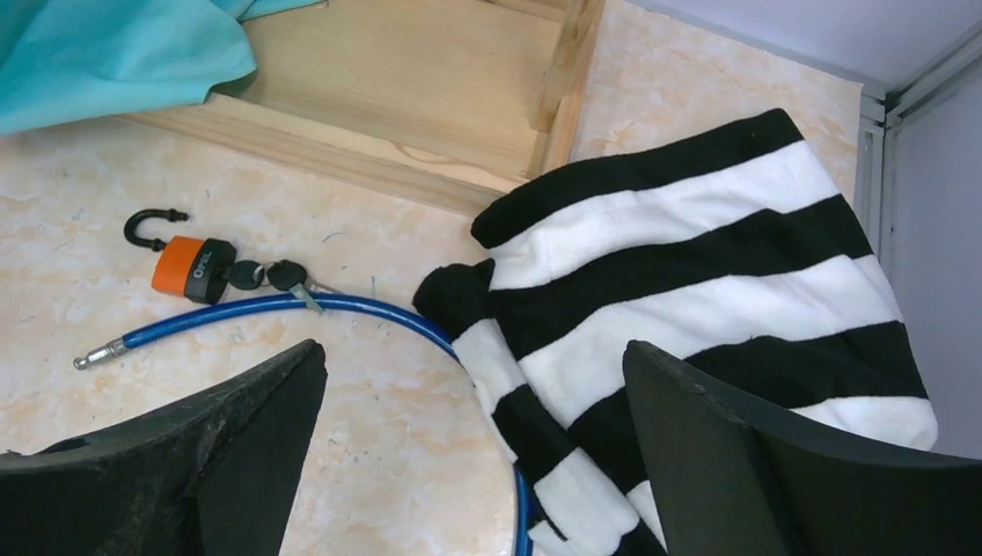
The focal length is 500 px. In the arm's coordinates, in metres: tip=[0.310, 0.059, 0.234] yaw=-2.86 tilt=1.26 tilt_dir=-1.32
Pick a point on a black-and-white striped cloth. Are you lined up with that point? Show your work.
Black-and-white striped cloth: at (687, 246)
Going straight down, the gripper lands at: (447, 428)
Error right in the image ≈ 0.175 m
Error up in the image ≈ 0.133 m
Image right, in the arm's axes = (cos(yaw), sin(yaw)) = (cos(-2.86), sin(-2.86)) = (-0.961, -0.278)
Image up, in the arm's axes = (-sin(yaw), cos(yaw)) = (0.278, -0.961)
Move = error right · image right + error up · image up = 0.175 · (-0.961, -0.278) + 0.133 · (0.278, -0.961) = (-0.131, -0.176) m
New position = tip + move = (0.310, 0.059) + (-0.131, -0.176) = (0.179, -0.117) m
Distance to move = √((-0.131)² + (-0.176)²) = 0.219 m
Lined up (within 0.02 m)? 0.219 ≥ 0.02, so no
